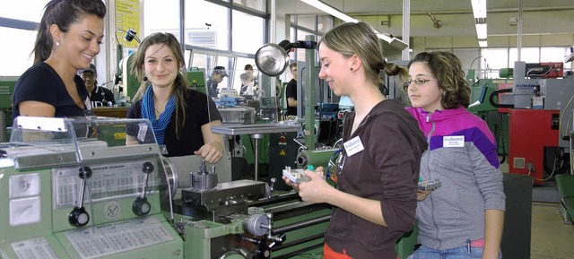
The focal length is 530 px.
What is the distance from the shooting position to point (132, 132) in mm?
1268

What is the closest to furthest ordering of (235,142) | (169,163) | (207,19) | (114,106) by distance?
(169,163) → (114,106) → (235,142) → (207,19)

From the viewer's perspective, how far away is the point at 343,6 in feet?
33.7

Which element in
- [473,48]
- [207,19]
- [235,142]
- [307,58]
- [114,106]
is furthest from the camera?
[473,48]

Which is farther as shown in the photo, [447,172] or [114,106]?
[114,106]

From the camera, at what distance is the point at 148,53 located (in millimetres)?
1799

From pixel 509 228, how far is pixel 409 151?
1.38 metres

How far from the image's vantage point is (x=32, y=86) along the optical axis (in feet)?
4.46

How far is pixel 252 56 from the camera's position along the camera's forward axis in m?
8.93

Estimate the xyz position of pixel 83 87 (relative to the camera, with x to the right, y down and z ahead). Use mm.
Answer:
(-611, -127, 1587)

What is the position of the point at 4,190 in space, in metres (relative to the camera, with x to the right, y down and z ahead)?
(-0.53, 0.11, 1.00)

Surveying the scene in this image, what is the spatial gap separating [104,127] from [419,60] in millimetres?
914

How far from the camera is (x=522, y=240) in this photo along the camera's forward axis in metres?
2.27

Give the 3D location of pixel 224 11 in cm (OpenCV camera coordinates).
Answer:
(-97, -183, 818)

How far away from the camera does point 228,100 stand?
4.15 meters

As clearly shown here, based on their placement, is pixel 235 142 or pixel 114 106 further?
pixel 235 142

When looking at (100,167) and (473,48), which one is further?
(473,48)

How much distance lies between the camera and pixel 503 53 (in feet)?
46.0

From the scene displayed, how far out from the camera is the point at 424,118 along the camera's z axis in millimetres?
1577

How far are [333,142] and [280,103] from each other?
665 millimetres

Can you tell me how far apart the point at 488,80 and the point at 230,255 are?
27.9ft

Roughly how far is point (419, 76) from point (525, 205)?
1.06 meters

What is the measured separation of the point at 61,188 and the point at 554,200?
195 inches
